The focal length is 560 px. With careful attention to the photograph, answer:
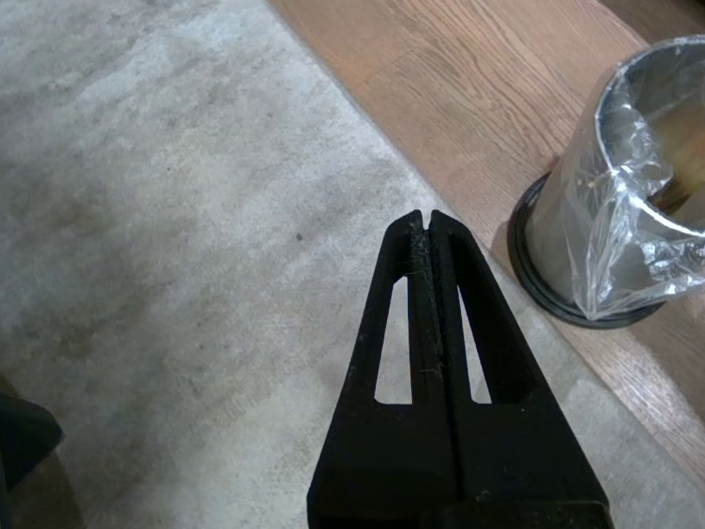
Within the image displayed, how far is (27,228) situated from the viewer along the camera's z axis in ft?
2.723

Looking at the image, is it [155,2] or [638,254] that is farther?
[155,2]

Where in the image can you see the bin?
[654,192]

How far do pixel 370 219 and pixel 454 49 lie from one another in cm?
32.9

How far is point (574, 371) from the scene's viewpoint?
71.3 centimetres

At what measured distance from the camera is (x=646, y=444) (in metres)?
0.680

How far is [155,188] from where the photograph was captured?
0.837 metres

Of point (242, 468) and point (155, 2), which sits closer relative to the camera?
point (242, 468)

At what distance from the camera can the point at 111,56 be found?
3.020 feet

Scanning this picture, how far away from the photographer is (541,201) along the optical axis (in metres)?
0.677

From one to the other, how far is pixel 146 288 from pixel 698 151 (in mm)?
702

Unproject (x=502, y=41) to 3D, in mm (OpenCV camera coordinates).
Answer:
(242, -361, 897)

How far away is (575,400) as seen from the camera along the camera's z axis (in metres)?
0.701

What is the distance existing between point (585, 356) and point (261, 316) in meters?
0.433

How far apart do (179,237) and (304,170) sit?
20.3 cm

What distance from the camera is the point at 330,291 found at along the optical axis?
2.524 feet

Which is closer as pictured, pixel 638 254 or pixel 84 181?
pixel 638 254

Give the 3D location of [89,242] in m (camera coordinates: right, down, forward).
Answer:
(-0.374, -0.031, 0.815)
